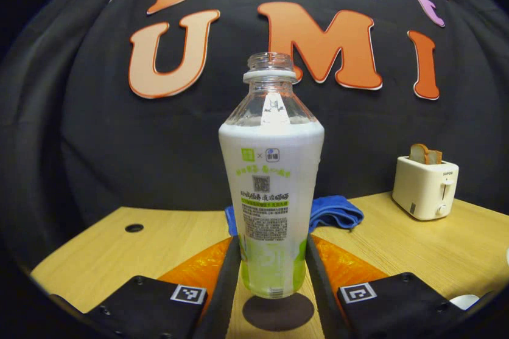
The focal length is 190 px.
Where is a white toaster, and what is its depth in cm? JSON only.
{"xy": [425, 181], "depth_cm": 36.3}
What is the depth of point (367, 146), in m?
0.51
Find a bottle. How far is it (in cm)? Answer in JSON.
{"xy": [271, 131], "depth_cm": 8.7}
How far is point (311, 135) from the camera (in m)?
0.09
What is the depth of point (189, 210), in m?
0.52
